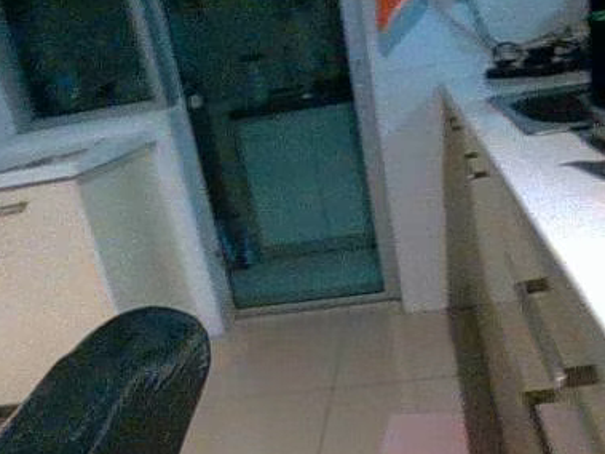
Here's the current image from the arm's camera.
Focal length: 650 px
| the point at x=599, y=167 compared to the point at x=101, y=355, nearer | point at x=101, y=355 |
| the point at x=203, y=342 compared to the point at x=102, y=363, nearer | point at x=102, y=363 |
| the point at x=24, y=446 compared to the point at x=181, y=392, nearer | point at x=24, y=446 |
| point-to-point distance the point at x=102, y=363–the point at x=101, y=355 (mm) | 2 |
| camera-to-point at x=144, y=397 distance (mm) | 75 |
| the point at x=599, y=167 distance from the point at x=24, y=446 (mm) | 700 |
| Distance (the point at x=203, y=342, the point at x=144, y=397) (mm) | 24 |
